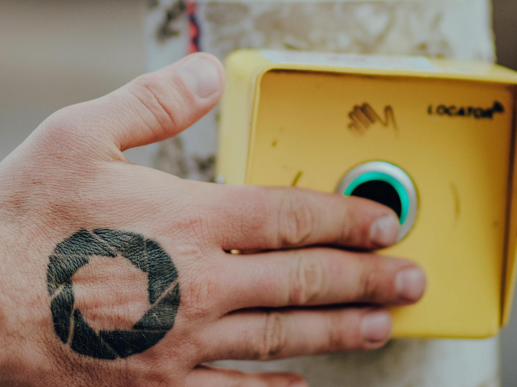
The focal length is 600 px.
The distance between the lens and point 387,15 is 27.9 cm.
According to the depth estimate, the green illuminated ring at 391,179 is 24.5 cm from the camera.
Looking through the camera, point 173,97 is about 25.0 cm away.
